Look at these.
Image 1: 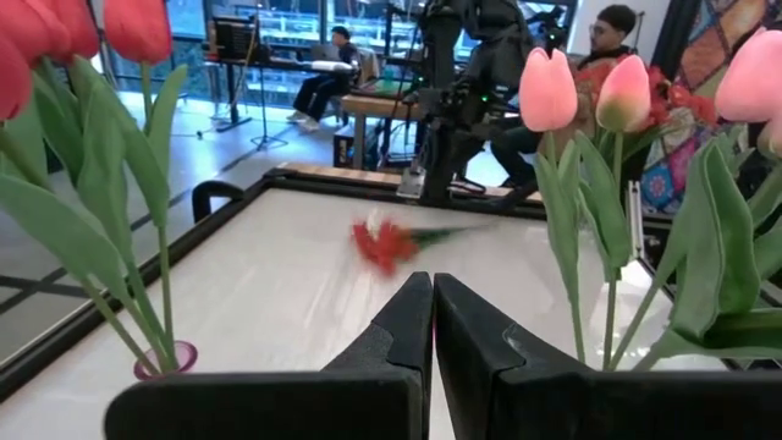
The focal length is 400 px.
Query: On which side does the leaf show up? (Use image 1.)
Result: right
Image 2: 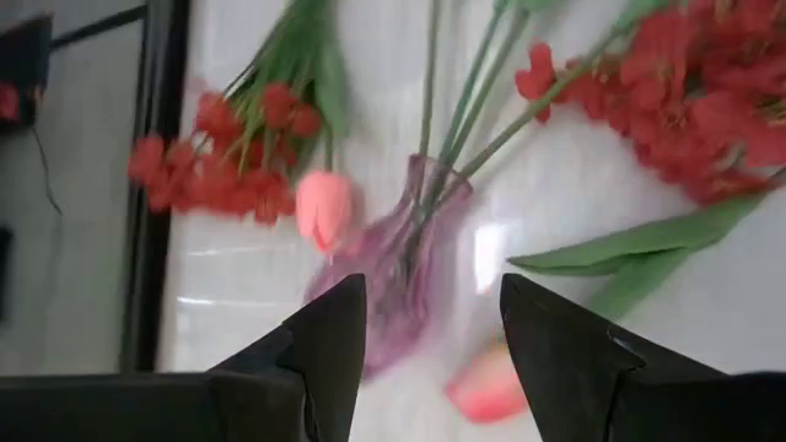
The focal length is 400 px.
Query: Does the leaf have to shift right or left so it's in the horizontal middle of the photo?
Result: left
